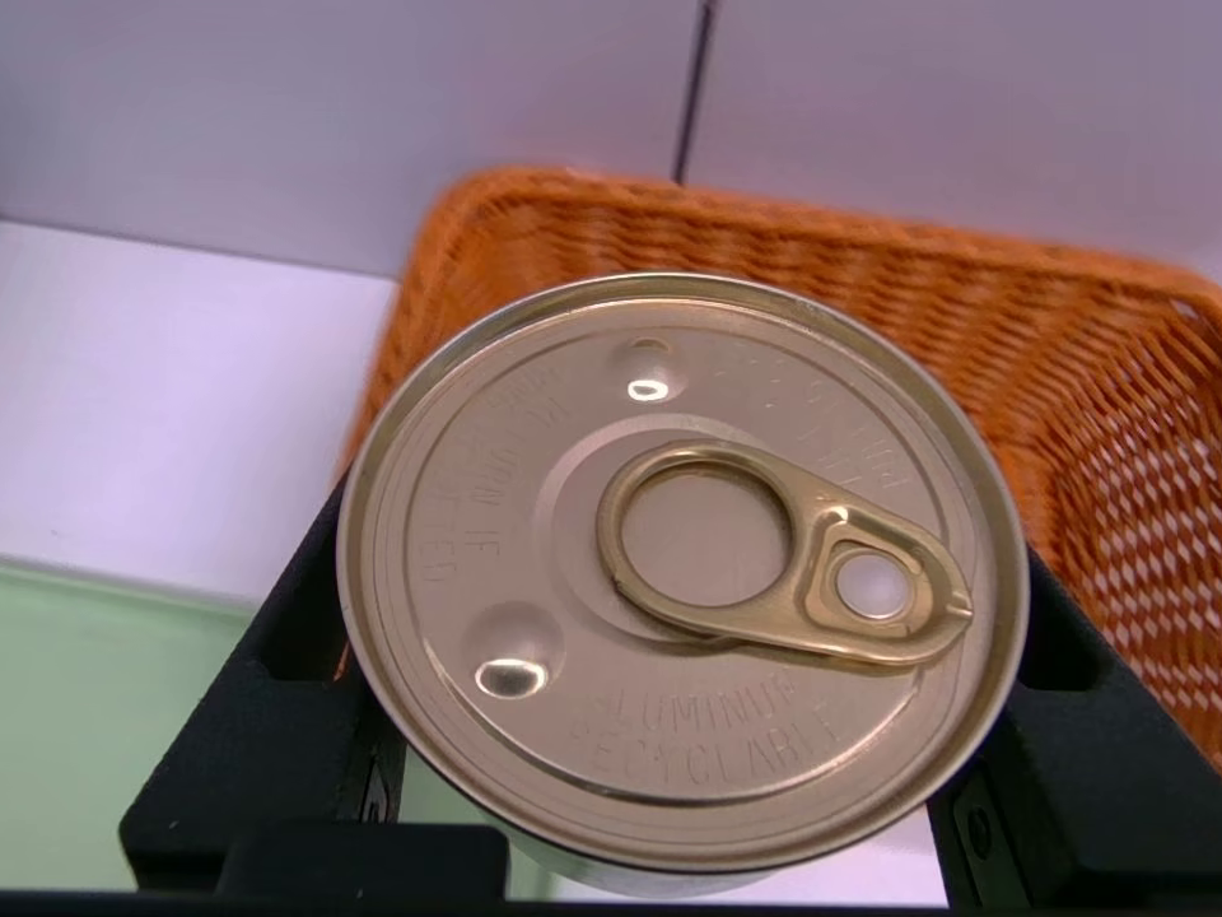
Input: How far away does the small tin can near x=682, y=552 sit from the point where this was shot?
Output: about 84 millimeters
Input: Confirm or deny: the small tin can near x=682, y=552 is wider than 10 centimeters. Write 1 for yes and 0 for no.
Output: 0
